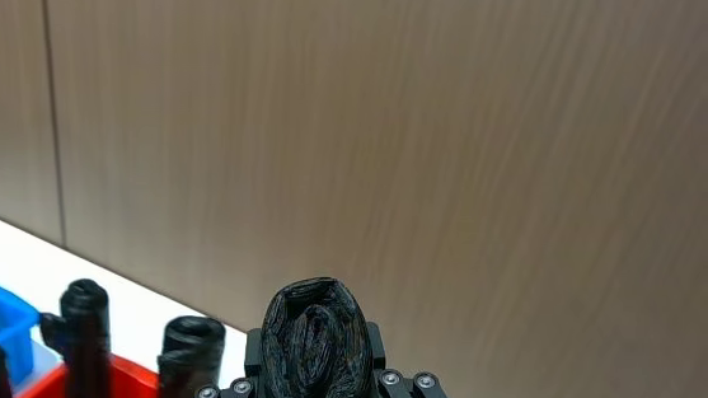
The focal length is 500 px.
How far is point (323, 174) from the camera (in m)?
0.485
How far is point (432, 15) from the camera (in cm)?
38.6
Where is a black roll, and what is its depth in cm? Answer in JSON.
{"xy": [317, 350], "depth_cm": 14.0}
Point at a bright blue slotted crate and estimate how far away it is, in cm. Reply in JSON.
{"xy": [0, 318], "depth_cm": 50.6}
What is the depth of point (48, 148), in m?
0.644
